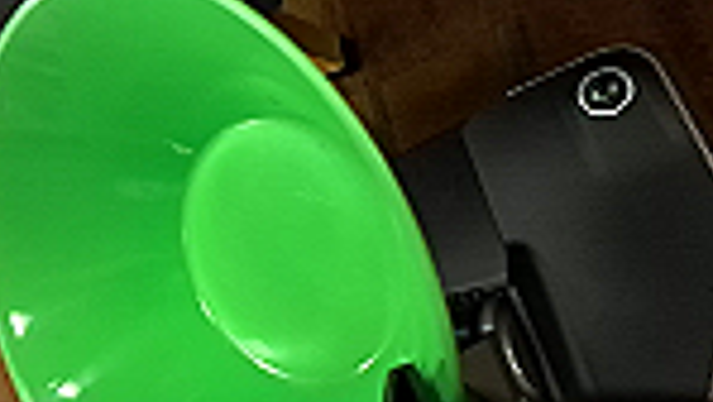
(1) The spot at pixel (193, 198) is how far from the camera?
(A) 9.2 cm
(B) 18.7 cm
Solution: (B) 18.7 cm
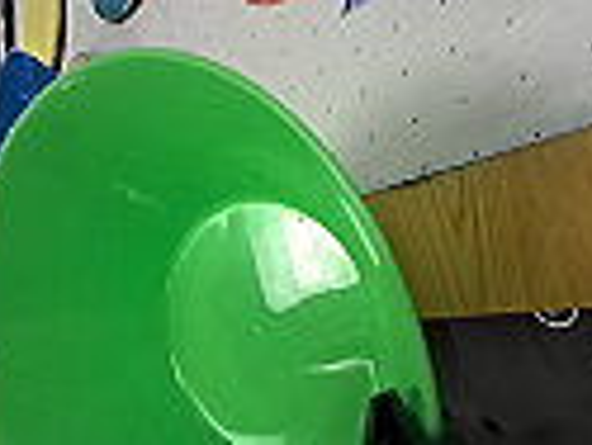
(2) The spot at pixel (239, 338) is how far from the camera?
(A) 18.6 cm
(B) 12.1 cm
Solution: (A) 18.6 cm
